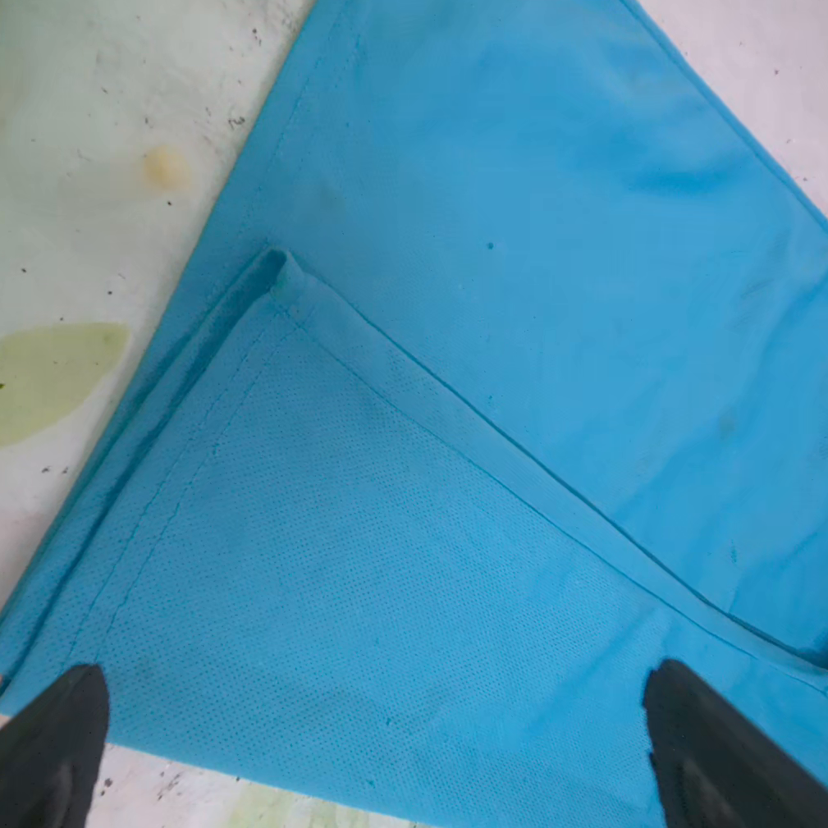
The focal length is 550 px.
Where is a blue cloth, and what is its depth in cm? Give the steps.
Pixel: (592, 433)
Endpoints: (447, 827), (652, 25)
Apparent size = sqrt((652 - 447)^2 + (827 - 25)^2) = 828 px
Physical size ≈ 31.5 cm
Distance from the camera = focal length * physical size / apparent size = 550 * 31.5 / 828 = 20.9 cm
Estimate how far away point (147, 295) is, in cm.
16.0
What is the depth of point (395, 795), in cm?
19.4
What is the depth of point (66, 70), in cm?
15.0
